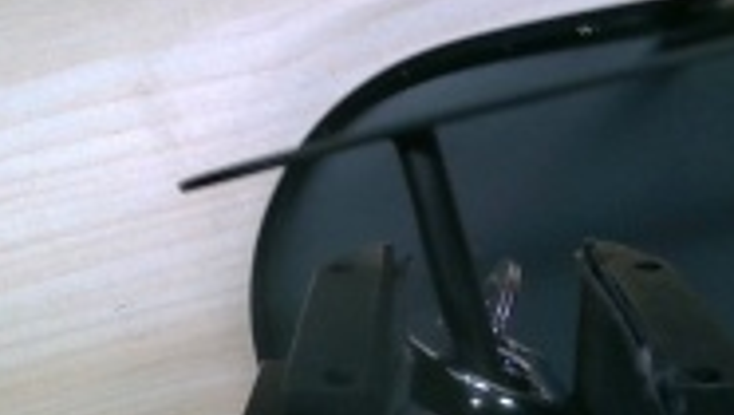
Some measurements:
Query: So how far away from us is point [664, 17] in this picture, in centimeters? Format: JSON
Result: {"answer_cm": 27.0}
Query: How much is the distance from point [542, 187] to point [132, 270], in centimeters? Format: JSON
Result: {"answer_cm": 13.4}
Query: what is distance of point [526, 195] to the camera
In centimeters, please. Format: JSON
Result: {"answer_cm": 27.5}
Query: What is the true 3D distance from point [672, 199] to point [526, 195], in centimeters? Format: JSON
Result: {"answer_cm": 4.8}
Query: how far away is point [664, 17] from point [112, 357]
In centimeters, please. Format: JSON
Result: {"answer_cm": 20.6}
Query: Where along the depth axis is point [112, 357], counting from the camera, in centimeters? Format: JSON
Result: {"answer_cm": 27.6}
